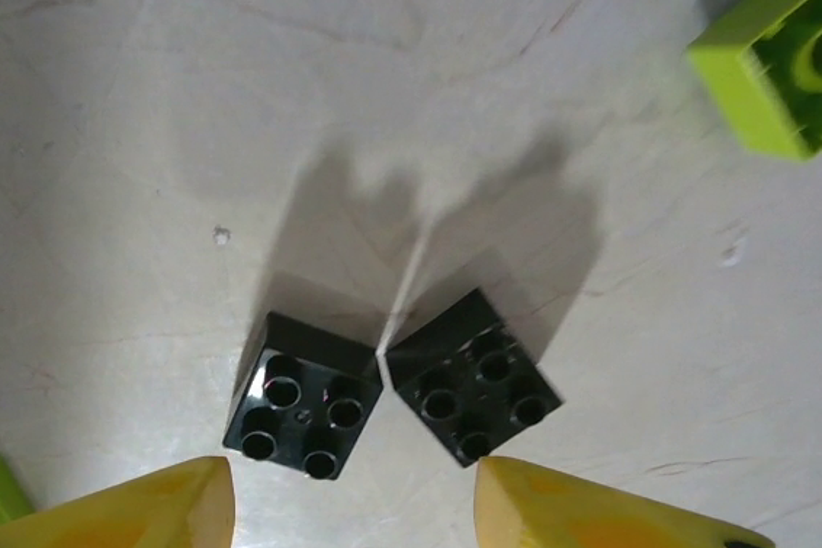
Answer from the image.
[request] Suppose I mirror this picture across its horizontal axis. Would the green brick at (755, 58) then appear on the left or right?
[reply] right
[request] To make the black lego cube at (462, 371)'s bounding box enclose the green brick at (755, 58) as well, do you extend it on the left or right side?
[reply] right
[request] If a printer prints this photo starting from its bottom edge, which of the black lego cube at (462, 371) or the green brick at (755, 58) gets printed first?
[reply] the black lego cube
